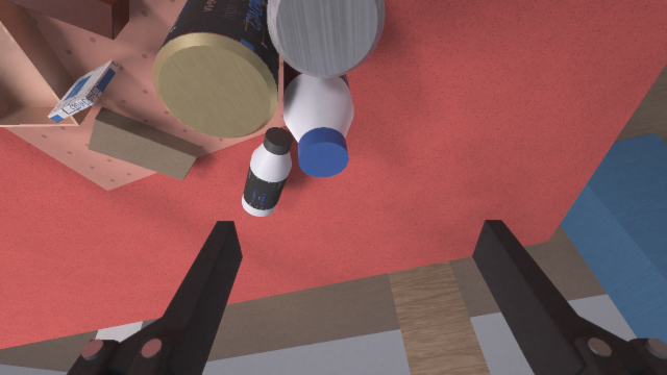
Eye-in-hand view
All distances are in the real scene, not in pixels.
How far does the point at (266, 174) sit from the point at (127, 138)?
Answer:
14.3cm.
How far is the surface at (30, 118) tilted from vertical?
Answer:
0 deg.
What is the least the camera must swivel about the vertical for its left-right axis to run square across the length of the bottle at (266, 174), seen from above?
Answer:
25 deg.
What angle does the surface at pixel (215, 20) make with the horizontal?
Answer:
90 deg.
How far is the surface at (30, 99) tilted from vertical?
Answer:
90 deg.
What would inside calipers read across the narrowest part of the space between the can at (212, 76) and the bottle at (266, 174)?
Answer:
7.7cm.
